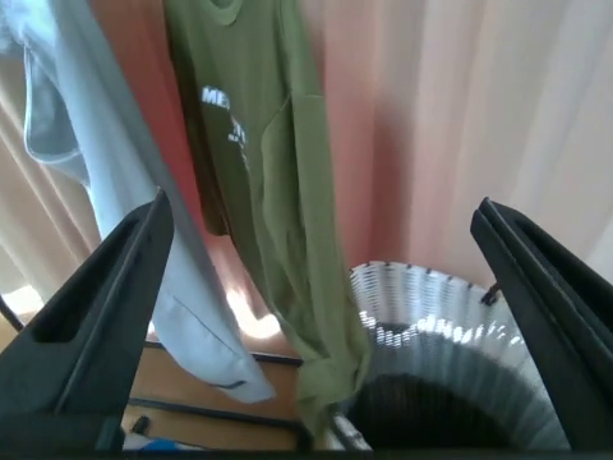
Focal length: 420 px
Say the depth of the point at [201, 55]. 44 centimetres
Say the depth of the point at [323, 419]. 54 centimetres
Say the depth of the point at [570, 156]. 71 centimetres
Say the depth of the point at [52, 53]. 34 centimetres
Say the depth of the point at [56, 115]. 39 centimetres
